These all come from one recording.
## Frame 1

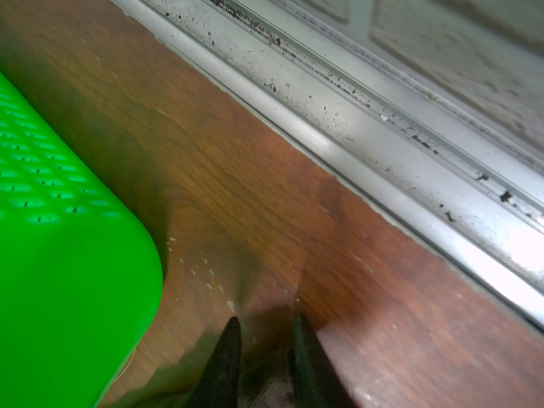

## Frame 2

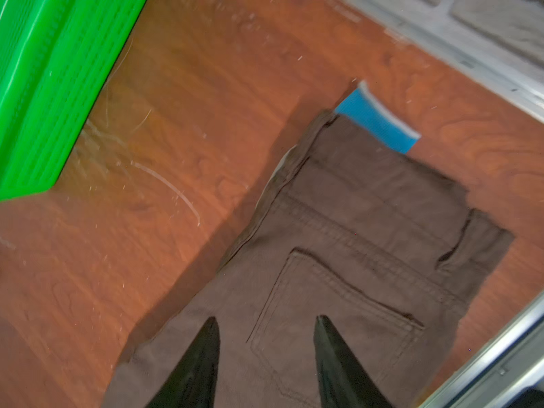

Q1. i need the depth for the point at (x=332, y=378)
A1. 76mm.

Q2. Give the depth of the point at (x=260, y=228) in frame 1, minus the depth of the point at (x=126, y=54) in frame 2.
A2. -173mm.

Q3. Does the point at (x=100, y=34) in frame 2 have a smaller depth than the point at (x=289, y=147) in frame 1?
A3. No.

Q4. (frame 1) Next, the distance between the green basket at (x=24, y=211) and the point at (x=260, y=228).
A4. 78mm.

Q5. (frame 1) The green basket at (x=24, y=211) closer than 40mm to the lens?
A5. No.

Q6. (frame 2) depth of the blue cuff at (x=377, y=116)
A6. 209mm.

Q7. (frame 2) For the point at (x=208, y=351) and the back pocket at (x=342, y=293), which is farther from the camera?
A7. The back pocket at (x=342, y=293).

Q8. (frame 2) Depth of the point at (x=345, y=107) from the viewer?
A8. 215mm.

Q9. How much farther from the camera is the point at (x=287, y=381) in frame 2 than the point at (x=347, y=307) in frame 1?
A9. 142mm.

